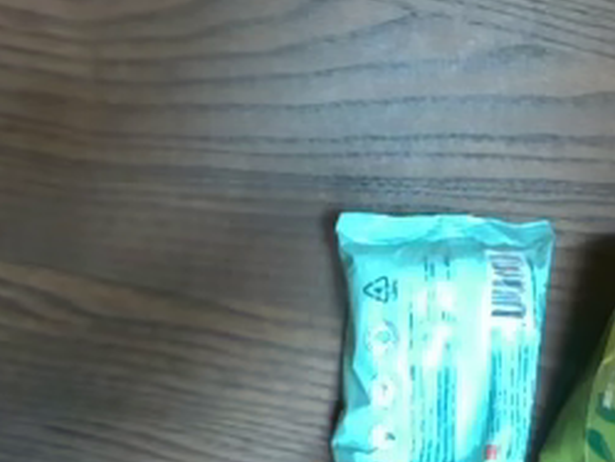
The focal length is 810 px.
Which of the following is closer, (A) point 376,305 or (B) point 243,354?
(A) point 376,305

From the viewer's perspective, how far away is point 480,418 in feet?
0.944

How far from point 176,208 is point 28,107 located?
0.063 meters

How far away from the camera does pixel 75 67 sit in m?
0.291

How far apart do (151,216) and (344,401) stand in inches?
3.98

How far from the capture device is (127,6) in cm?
29.0

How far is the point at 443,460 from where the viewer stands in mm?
289

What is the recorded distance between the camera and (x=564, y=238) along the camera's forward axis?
1.031 feet

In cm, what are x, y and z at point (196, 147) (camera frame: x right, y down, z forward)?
(-4.0, -3.1, 29.8)

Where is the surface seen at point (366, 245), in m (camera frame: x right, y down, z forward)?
(0.022, 0.005, 0.295)

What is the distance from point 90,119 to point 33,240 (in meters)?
0.047

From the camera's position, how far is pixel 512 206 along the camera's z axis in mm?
311

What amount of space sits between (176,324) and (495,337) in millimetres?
117

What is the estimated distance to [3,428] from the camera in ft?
1.004

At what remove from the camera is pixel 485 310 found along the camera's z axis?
0.288 m

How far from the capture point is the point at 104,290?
30.3cm

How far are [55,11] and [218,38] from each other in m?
0.057

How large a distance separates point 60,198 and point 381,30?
0.433 ft

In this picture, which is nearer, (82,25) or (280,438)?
(82,25)

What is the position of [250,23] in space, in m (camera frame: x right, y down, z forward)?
(-0.021, -0.077, 0.294)
